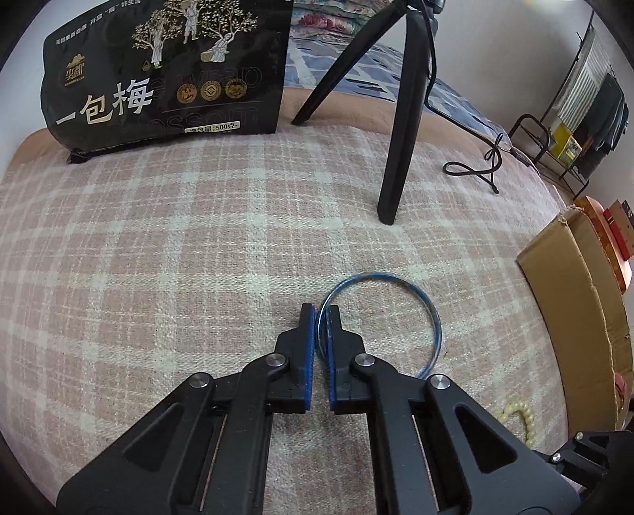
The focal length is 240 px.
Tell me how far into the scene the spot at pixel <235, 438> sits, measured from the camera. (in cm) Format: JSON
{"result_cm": 4.4}
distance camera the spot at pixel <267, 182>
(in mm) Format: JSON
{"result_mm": 159}
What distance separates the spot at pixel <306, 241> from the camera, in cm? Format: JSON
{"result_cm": 13.9}
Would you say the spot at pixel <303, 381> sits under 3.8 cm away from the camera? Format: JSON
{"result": false}
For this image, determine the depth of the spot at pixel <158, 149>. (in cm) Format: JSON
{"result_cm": 15.9}
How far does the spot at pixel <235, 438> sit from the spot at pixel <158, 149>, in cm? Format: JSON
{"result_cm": 20.7}
